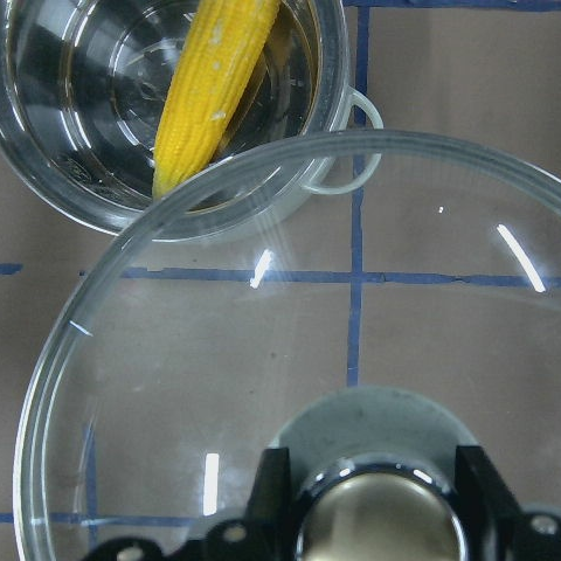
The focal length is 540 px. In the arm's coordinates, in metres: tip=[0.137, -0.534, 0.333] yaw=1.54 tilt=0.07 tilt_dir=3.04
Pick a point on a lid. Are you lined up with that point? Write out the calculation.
Lid: at (465, 283)
Where the gripper would land: (371, 476)
Gap right in the image ≈ 0.110 m
Gap up in the image ≈ 0.038 m
Image right, in the arm's axes = (cos(yaw), sin(yaw)) = (cos(1.54), sin(1.54)) = (0.031, 1.000)
Image up, in the arm's axes = (-sin(yaw), cos(yaw)) = (-1.000, 0.031)
Move = gap right × image right + gap up × image up = 0.110 × (0.031, 1.000) + 0.038 × (-1.000, 0.031) = (-0.035, 0.111) m
New position = tip + move = (0.137, -0.534) + (-0.035, 0.111) = (0.102, -0.423) m
Distance to move = √((-0.035)² + 0.111²) = 0.116 m
Lined up (within 0.02 m)? 0.116 ≥ 0.02, so no
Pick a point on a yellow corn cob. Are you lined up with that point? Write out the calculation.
Yellow corn cob: at (229, 29)
Where the gripper would land: (371, 476)
Gap right in the image ≈ -0.077 m
Gap up in the image ≈ 0.222 m
Image right, in the arm's axes = (cos(yaw), sin(yaw)) = (cos(1.54), sin(1.54)) = (0.031, 1.000)
Image up, in the arm's axes = (-sin(yaw), cos(yaw)) = (-1.000, 0.031)
Move = gap right × image right + gap up × image up = -0.077 × (0.031, 1.000) + 0.222 × (-1.000, 0.031) = (-0.224, -0.070) m
New position = tip + move = (0.137, -0.534) + (-0.224, -0.070) = (-0.087, -0.604) m
Distance to move = √((-0.224)² + (-0.070)²) = 0.235 m
Lined up (within 0.02 m)? 0.235 ≥ 0.02, so no
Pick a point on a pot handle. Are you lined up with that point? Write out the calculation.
Pot handle: at (359, 99)
Where the gripper would land: (371, 476)
Gap right in the image ≈ 0.010 m (as if seen from straight overhead; perspective puts the point's pixel left of the landing spot)
Gap up in the image ≈ 0.168 m
Image right, in the arm's axes = (cos(yaw), sin(yaw)) = (cos(1.54), sin(1.54)) = (0.031, 1.000)
Image up, in the arm's axes = (-sin(yaw), cos(yaw)) = (-1.000, 0.031)
Move = gap right × image right + gap up × image up = 0.010 × (0.031, 1.000) + 0.168 × (-1.000, 0.031) = (-0.168, 0.015) m
New position = tip + move = (0.137, -0.534) + (-0.168, 0.015) = (-0.031, -0.519) m
Distance to move = √((-0.168)² + 0.015²) = 0.169 m
Lined up (within 0.02 m)? 0.169 ≥ 0.02, so no
